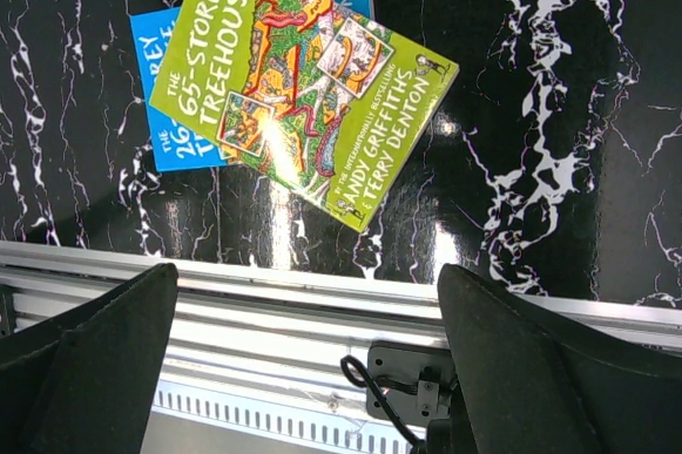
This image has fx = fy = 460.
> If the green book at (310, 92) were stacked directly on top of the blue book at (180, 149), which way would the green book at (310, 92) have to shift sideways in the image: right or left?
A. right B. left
B
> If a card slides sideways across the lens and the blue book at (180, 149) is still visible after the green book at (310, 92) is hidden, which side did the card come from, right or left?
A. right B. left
A
